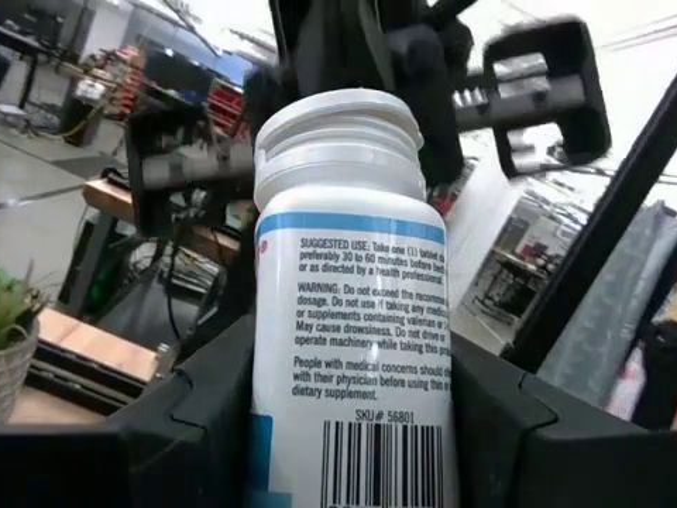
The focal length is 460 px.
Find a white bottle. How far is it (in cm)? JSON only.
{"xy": [351, 438], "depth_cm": 7.1}
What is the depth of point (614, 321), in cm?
239.8
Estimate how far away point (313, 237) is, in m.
0.080
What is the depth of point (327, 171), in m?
0.090
